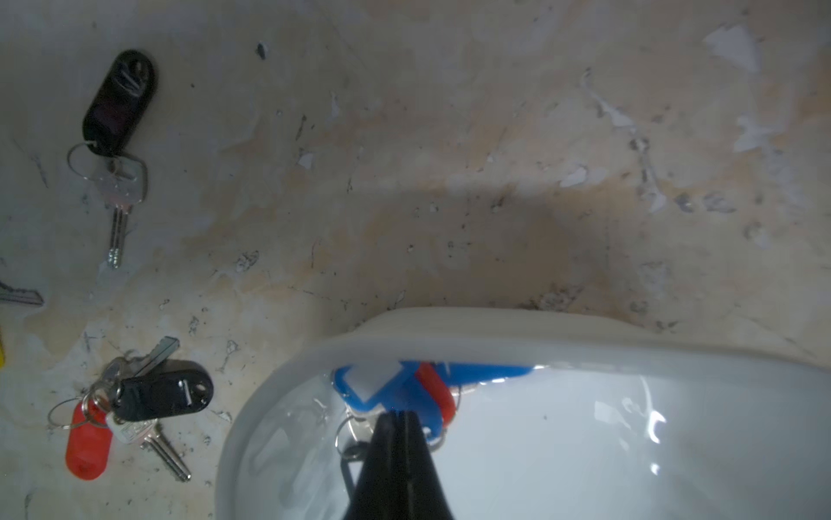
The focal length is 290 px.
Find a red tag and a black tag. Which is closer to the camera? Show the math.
Red tag: at (88, 446), depth: about 16.3 cm
Black tag: at (128, 87), depth: about 13.2 cm
Comparison: 13.2 < 16.3
Closer: black tag
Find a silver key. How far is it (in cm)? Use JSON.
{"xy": [119, 179], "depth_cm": 14.1}
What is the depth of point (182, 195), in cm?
13.8
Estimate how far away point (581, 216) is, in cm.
11.6
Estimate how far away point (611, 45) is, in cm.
10.8
